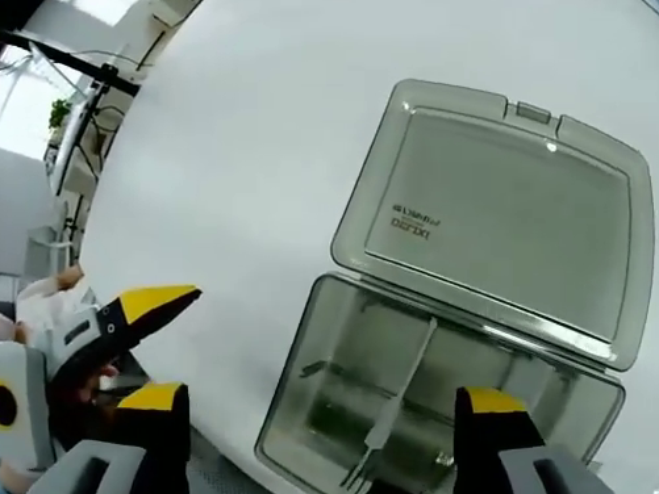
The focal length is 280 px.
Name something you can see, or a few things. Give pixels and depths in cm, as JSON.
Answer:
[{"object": "box", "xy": [336, 340], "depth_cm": 16.2}]

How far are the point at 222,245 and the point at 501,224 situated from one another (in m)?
0.20

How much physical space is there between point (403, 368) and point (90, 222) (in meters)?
0.65

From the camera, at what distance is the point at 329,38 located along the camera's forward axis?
0.707 ft

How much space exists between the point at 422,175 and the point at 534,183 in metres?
0.06

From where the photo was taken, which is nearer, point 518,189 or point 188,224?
point 518,189

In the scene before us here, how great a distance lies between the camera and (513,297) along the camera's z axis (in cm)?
10.1

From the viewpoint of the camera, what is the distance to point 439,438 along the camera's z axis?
0.12 m

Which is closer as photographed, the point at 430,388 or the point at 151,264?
the point at 430,388

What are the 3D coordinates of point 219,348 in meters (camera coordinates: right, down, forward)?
(-0.090, 0.082, 0.203)

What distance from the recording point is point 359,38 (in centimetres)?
20.0

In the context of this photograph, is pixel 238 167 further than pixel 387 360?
Yes

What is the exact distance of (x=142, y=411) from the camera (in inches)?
2.77

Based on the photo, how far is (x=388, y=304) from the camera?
0.15 meters

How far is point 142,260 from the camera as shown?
0.28m

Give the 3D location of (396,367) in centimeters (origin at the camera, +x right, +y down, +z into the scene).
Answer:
(3.8, 6.7, 14.3)

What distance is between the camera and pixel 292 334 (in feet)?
0.58

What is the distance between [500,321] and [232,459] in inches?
9.34
